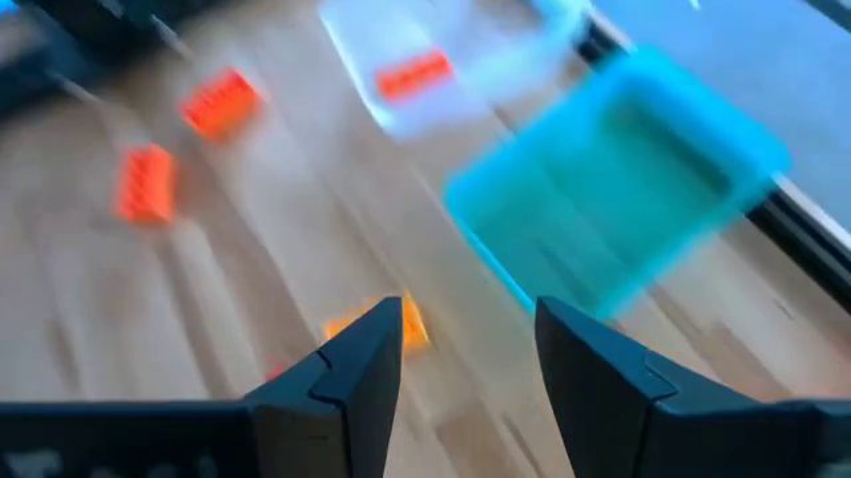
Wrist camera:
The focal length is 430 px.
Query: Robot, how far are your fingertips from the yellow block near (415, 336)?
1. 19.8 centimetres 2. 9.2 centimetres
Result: 1.
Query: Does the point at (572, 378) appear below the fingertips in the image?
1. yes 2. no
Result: 1.
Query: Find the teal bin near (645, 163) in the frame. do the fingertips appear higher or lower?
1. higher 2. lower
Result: 2.
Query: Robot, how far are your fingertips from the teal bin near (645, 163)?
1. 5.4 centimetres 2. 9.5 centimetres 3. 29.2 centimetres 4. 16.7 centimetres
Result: 3.
